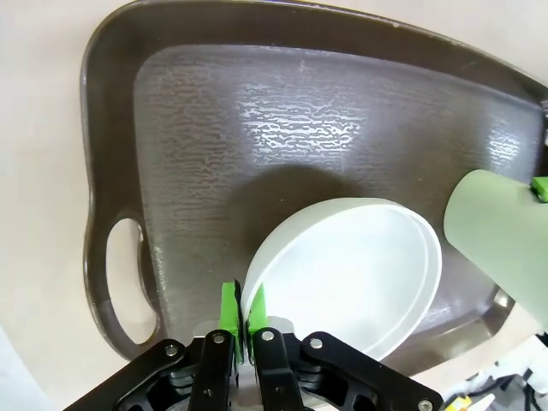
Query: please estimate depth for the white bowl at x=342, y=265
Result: Approx. 17.8 cm
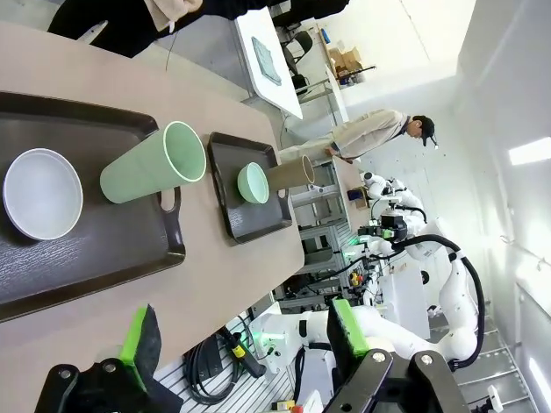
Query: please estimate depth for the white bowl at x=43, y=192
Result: Approx. 34.5 cm
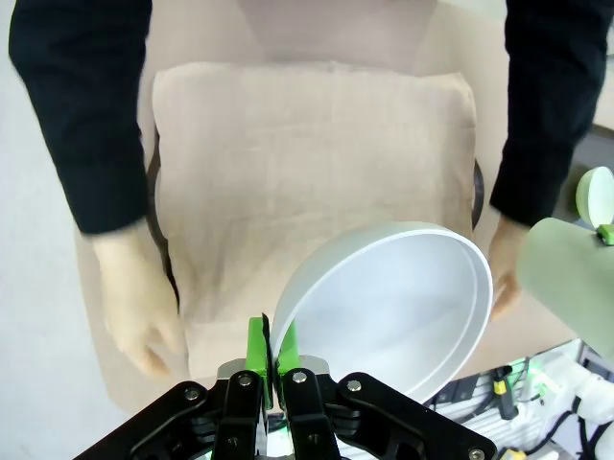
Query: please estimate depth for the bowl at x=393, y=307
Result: Approx. 17.4 cm
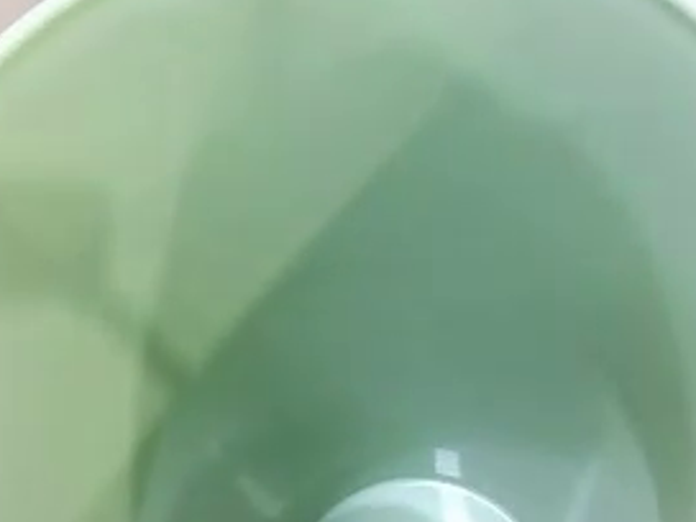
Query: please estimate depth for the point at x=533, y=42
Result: Approx. 10.9 cm
